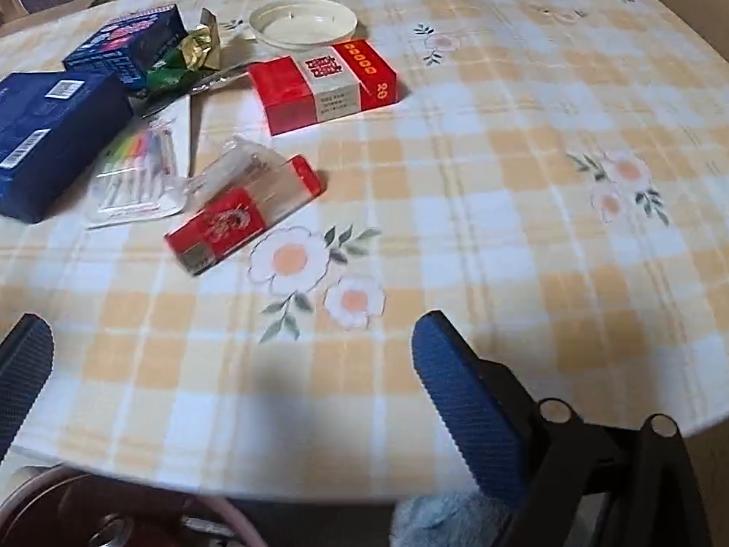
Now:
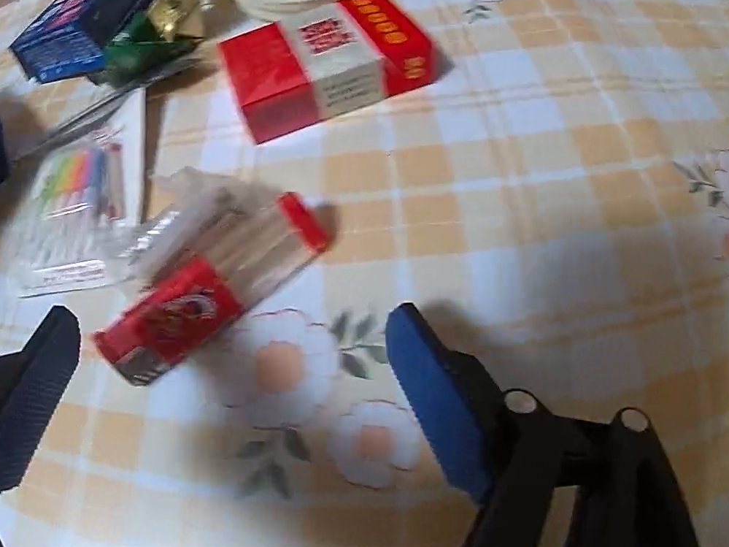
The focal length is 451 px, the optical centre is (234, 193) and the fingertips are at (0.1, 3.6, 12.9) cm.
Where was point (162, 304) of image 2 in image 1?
[216, 214]
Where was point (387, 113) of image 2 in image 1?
[362, 120]
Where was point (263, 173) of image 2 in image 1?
[277, 150]
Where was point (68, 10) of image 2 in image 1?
[116, 39]
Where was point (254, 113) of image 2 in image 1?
[272, 112]
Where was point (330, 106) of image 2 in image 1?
[324, 113]
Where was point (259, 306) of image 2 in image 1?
[276, 225]
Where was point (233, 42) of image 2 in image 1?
[259, 66]
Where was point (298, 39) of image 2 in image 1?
[305, 67]
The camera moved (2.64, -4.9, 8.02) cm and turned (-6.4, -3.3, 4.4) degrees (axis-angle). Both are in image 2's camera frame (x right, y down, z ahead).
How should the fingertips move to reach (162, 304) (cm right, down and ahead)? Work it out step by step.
Match in image 1: (216, 214)
Lens distortion: small
With the camera's turn undone = (216, 214) rotated by (6.4, 3.3, -4.4) degrees = (242, 164)
Shift in y = 164 - 304 = -140 px
Pixels from centre = 164 - 193 = -29 px
Depth = (focal length × move down - pixels from centre × move ahead) / shift = (451 × (-4.9) - (-29) × 8.02) / (-140) = (-2209.9 - (-232.58)) / (-140) = -1977.32 / (-140) = 14.1 cm
Right of the camera = (x - centre x) × depth / focal length = (162 - 234) × 14.1 / 451 = -2.3 cm
Down from the camera = (y - centre y) × depth / focal length = (304 - 193) × 14.1 / 451 = 3.5 cm
Offset = (right, down, depth) - fingertips = (-2.3, 3.5, 14.1) - (0.1, 3.6, 12.9) = (-2.4, -0.1, 1.2) cm
If I closed now, would that point be between the fingertips? maybe
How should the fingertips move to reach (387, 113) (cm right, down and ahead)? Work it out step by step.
Match in image 1: (362, 120)
Lens distortion: small
With the camera's turn undone = (362, 120) rotated by (6.4, 3.3, -4.4) degrees = (386, 54)
Shift in y = 54 - 113 = -59 px
Pixels from centre = 54 - 193 = -139 px
Depth = (focal length × move down - pixels from centre × move ahead) / shift = (451 × (-4.9) - (-139) × 8.02) / (-59) = (-2209.9 - (-1114.78)) / (-59) = -1095.12 / (-59) = 18.6 cm
Right of the camera ≈ 6.7 cm
Down from the camera ≈ -3.5 cm
Offset = (right, down, depth) - fingertips = (6.7, -3.5, 18.6) - (0.1, 3.6, 12.9) = (6.6, -7.1, 5.7) cm
If I closed now, would that point be between the fingertips? no
